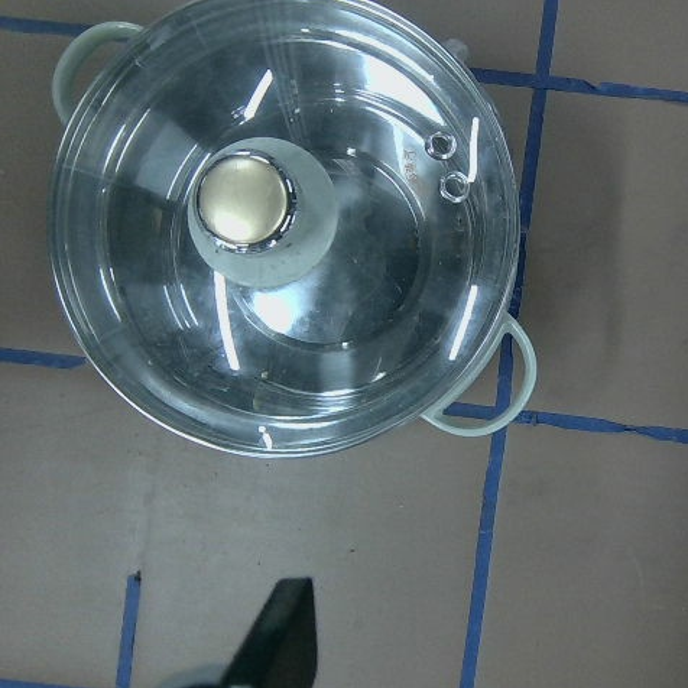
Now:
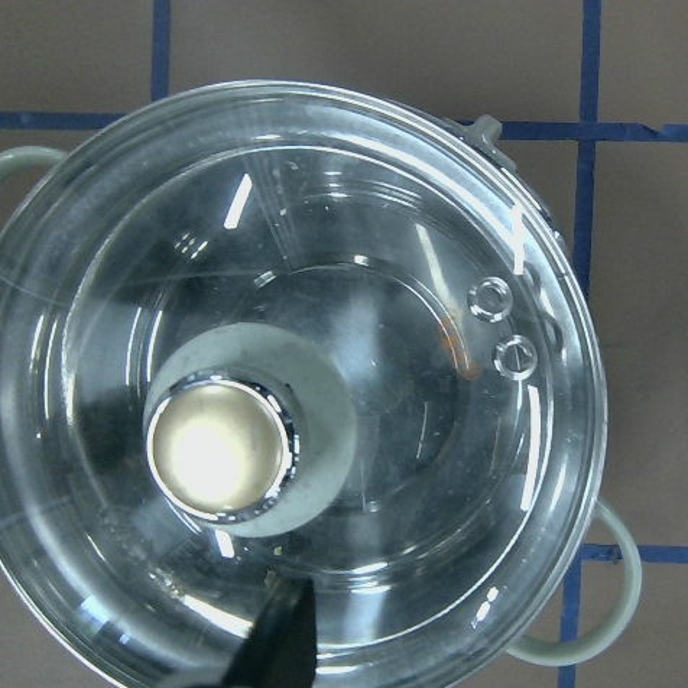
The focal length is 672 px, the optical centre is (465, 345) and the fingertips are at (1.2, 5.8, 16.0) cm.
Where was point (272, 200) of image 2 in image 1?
[289, 99]
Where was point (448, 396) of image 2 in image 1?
[410, 257]
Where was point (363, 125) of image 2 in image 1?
[362, 24]
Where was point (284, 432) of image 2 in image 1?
[287, 199]
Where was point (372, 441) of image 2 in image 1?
[349, 289]
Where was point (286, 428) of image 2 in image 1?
[290, 197]
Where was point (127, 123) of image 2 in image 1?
[196, 5]
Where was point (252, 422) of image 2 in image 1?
[268, 187]
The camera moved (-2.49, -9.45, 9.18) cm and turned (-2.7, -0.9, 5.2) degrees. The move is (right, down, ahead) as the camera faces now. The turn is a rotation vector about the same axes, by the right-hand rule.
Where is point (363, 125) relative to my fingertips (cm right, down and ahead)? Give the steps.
Same point in image 1: (362, 24)
Lens distortion: small
Without the rotation = (362, 24) rotated by (2.7, 0.9, -5.2) degrees = (340, -4)
Disparity in y = -4 - 125 = -129 px
Pixels from centre = -4 - 345 = -349 px
Depth = (focal length * move down - pixels from centre * move ahead) / disparity = (672 * (-9.45) - (-349) * 9.18) / (-129) = (-6350.4 - (-3203.82)) / (-129) = -3146.58 / (-129) = 24.4 cm
Right of the camera = (x - centre x) * depth / focal length = (363 - 465) * 24.4 / 672 = -3.7 cm
Down from the camera = (y - centre y) * depth / focal length = (125 - 345) * 24.4 / 672 = -8.0 cm
Offset = (right, down, depth) - fingertips = (-3.7, -8.0, 24.4) - (1.2, 5.8, 16.0) = (-4.9, -13.8, 8.4) cm
Would the fingertips close on that exact spot? no
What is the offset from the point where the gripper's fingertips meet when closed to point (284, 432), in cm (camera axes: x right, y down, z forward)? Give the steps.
Same point in image 1: (287, 199)
Lens distortion: small
Without the rotation = (287, 199) rotated by (2.7, 0.9, -5.2) degrees = (282, 183)
Disparity in y = 183 - 432 = -249 px
Pixels from centre = 183 - 345 = -162 px
Depth = (focal length * move down - pixels from centre * move ahead) / disparity = (672 * (-9.45) - (-162) * 9.18) / (-249) = (-6350.4 - (-1487.16)) / (-249) = -4863.24 / (-249) = 19.5 cm
Right of the camera = (x - centre x) * depth / focal length = (284 - 465) * 19.5 / 672 = -5.3 cm
Down from the camera = (y - centre y) * depth / focal length = (432 - 345) * 19.5 / 672 = 2.5 cm
Offset = (right, down, depth) - fingertips = (-5.3, 2.5, 19.5) - (1.2, 5.8, 16.0) = (-6.5, -3.3, 3.5) cm
Would the fingertips close on that exact spot? no
